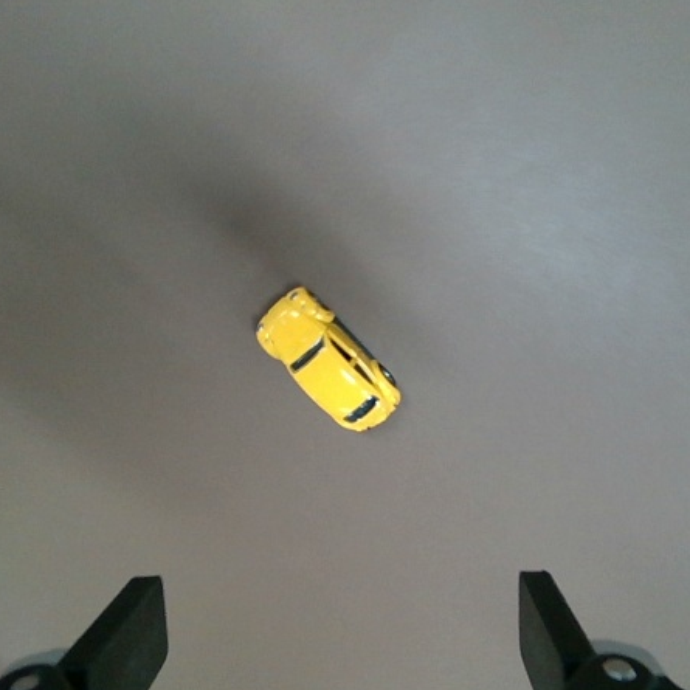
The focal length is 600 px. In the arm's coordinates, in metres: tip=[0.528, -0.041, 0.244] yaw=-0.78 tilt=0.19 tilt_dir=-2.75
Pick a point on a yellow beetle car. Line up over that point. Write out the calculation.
Yellow beetle car: pixel (298, 332)
Going straight down, the gripper lands at: (390, 345)
Error right in the picture ≈ -0.053 m
Error up in the picture ≈ 0.019 m
Picture right, in the arm's axes = (cos(yaw), sin(yaw)) = (cos(-0.78), sin(-0.78)) = (0.711, -0.703)
Picture up, in the arm's axes = (-sin(yaw), cos(yaw)) = (0.703, 0.711)
Move = error right × picture right + error up × picture up = -0.053 × (0.711, -0.703) + 0.019 × (0.703, 0.711) = (-0.024, 0.051) m
New position = tip + move = (0.528, -0.041) + (-0.024, 0.051) = (0.504, 0.010) m
Length of the move = √((-0.024)² + 0.051²) = 0.056 m
Lined up before moving (within 0.02 m)? 0.056 ≥ 0.02, so no
